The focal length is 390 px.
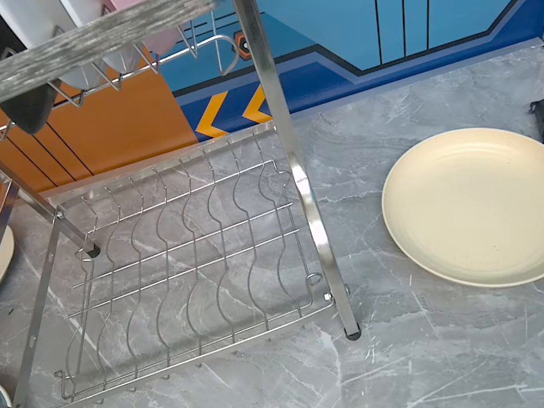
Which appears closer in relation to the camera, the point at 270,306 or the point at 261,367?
the point at 261,367

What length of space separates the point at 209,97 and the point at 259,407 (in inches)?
16.93

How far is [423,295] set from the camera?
1.261ft

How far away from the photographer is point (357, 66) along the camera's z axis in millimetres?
599

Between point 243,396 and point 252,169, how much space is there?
291 mm

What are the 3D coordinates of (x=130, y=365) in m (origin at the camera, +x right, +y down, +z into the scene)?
(-0.156, 0.170, 0.439)

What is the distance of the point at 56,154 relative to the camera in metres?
0.67

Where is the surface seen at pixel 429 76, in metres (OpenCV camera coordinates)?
(0.241, -0.181, 0.575)

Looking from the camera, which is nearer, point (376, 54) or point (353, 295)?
point (353, 295)

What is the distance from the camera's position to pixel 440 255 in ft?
1.31

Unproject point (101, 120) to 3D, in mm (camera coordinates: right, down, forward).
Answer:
(-268, -124, 635)

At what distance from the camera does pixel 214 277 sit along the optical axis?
0.47m

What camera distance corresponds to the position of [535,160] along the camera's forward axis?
41.4 centimetres

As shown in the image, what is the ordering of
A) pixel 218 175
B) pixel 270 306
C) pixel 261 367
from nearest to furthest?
pixel 261 367, pixel 270 306, pixel 218 175

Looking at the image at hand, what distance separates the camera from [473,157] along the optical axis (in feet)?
1.48

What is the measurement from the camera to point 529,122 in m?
0.47

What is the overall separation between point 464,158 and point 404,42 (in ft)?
0.71

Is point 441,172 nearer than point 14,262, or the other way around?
point 441,172

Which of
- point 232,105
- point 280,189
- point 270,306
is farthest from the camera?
point 232,105

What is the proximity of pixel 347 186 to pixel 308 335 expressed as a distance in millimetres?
190

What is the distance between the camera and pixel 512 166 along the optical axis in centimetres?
42.9

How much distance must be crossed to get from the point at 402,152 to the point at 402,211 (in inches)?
3.89

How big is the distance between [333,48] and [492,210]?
1.038 ft
